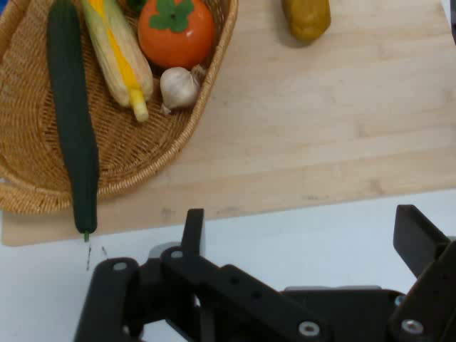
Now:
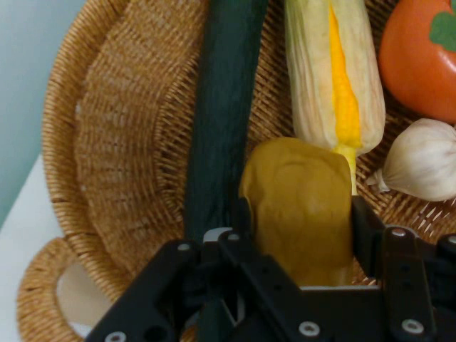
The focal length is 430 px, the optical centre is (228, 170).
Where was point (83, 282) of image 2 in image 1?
[15, 218]
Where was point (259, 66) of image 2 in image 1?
[89, 72]
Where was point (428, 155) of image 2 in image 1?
[169, 80]
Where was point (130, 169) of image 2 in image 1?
[27, 145]
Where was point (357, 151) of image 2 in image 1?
[141, 92]
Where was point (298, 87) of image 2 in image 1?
[103, 70]
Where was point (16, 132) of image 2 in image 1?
out of view
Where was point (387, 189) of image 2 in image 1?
[169, 110]
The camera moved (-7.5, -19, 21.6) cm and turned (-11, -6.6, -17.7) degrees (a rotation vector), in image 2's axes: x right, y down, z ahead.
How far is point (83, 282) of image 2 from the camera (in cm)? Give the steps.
Match in image 1: (15, 218)
Lens distortion: small
Without the rotation = (15, 218) rotated by (11, 6.6, 17.7) degrees = (79, 79)
Shift in y = 79 − 282 = -203 px
Pixels from centre = 79 − 170 = -91 px
Depth = (focal length × move down − pixels from centre × move ahead) ÷ shift = (430 × (-19) − (-91) × 21.6) ÷ (-203) = (-8170 − (-1965.6)) ÷ (-203) = -6204.4 ÷ (-203) = 30.6 cm
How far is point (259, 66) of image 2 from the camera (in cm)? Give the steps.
Match in image 1: (89, 72)
Lens distortion: small
Without the rotation = (89, 72) rotated by (11, 6.6, 17.7) degrees = (184, -48)
Shift in y = -48 − 66 = -114 px
Pixels from centre = -48 − 170 = -218 px
Depth = (focal length × move down − pixels from centre × move ahead) ÷ shift = (430 × (-19) − (-218) × 21.6) ÷ (-114) = (-8170 − (-4708.8)) ÷ (-114) = -3461.2 ÷ (-114) = 30.4 cm
